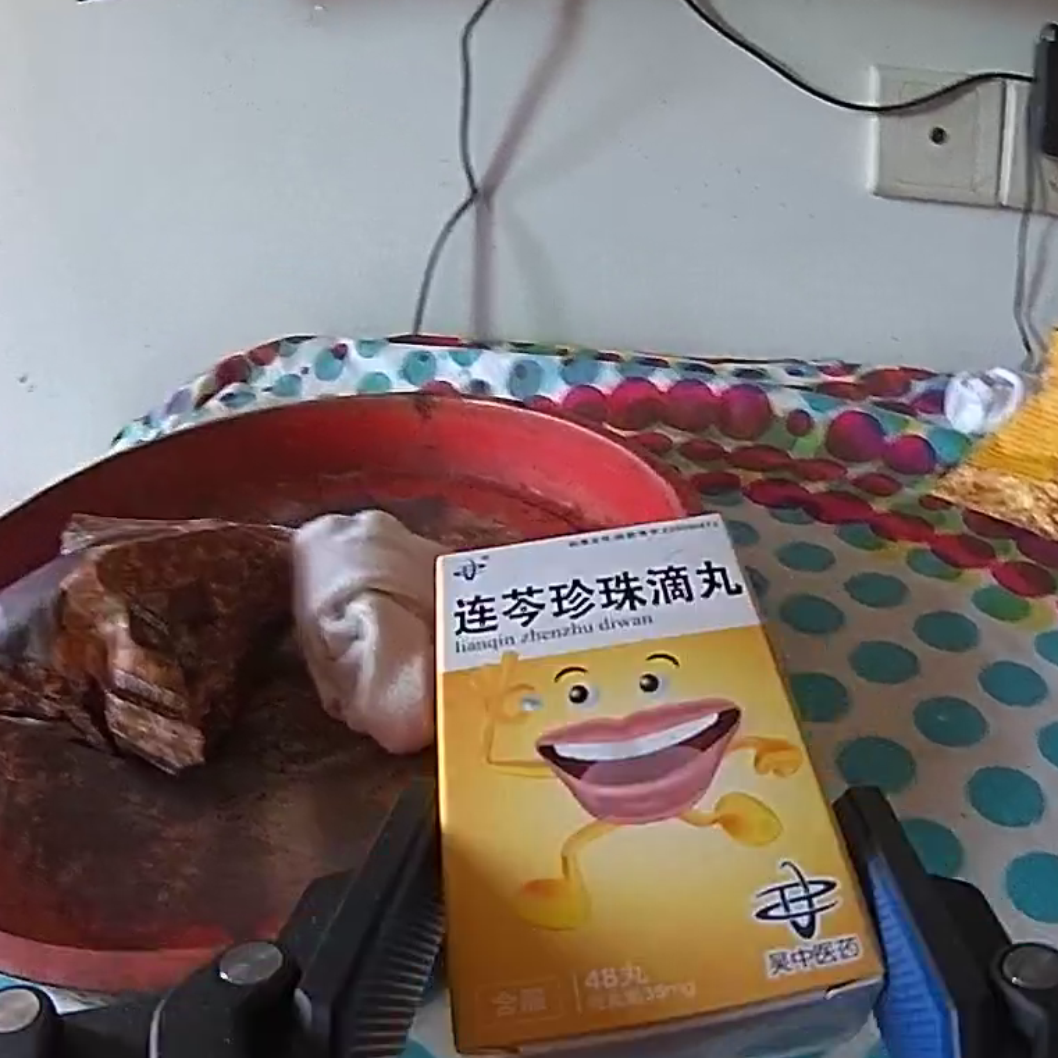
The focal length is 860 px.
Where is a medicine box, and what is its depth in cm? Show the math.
Pixel: (644, 793)
Endpoints: (440, 831), (816, 780)
Apparent span = √((816 − 440)² + (831 − 780)²) = 379 px
True span ≈ 4.9 cm
Distance = focal length × true span ÷ apparent span = 860 × 4.9 ÷ 379 = 11.1 cm
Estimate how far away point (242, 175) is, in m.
0.54
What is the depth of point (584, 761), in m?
0.11
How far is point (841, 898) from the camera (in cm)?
9.5
